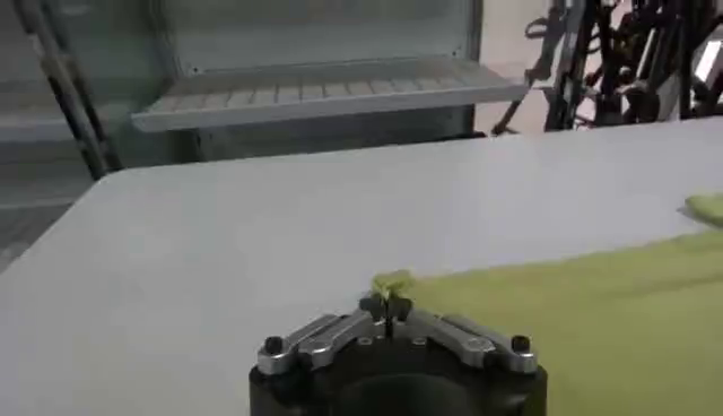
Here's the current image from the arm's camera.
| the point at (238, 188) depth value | 372 mm. |
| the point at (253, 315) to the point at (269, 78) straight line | 912 mm. |
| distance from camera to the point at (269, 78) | 1013 mm. |
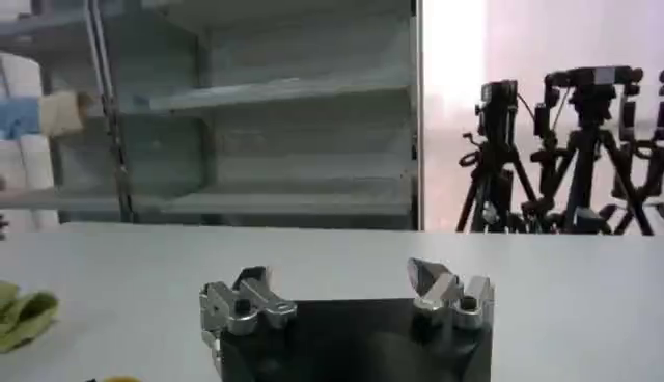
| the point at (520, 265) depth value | 419 mm. |
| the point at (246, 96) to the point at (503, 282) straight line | 928 mm. |
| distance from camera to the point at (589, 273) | 386 mm. |
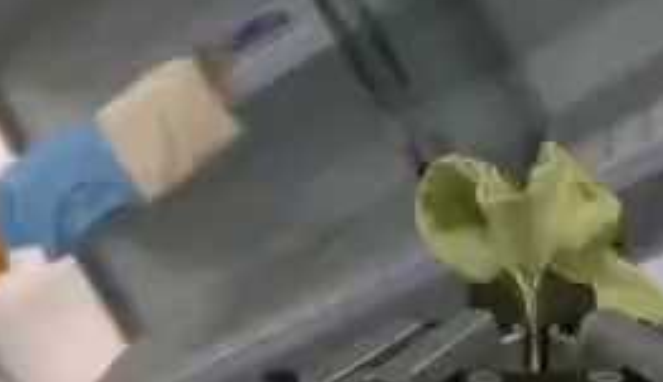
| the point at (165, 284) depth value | 1777 mm. |
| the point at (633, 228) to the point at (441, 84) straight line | 536 mm. |
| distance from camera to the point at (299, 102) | 1548 mm. |
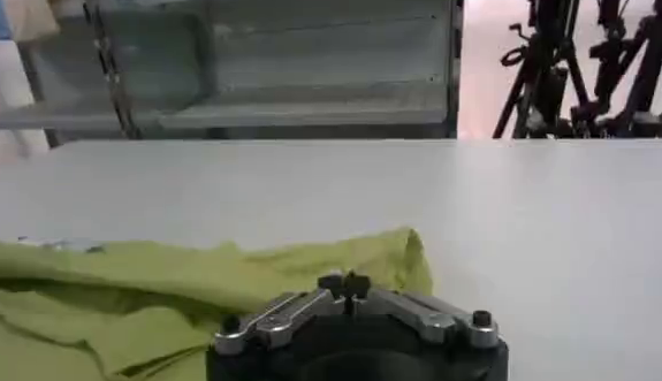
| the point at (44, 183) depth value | 582 mm. |
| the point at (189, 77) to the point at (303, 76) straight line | 418 mm. |
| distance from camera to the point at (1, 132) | 2279 mm. |
